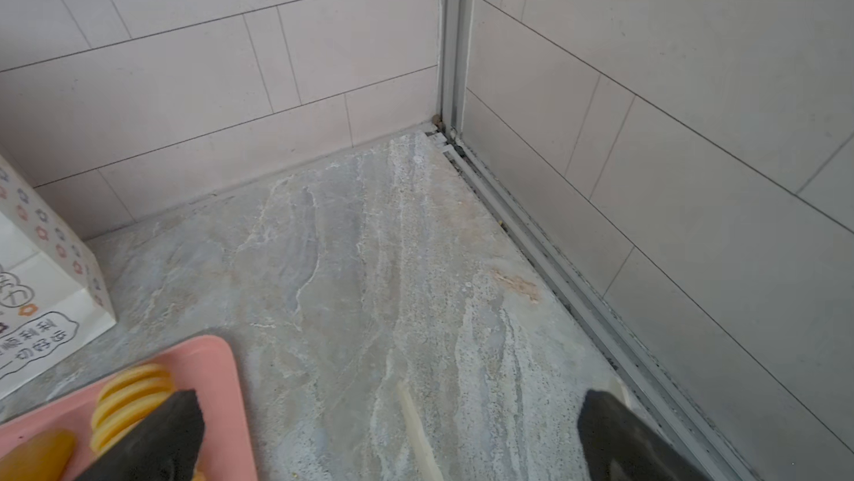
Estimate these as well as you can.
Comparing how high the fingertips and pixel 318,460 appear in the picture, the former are higher.
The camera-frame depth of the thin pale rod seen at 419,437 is 31.7 centimetres.
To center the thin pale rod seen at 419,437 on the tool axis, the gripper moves 3.0 centimetres to the right and 22.1 centimetres down.
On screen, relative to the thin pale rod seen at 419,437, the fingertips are higher.
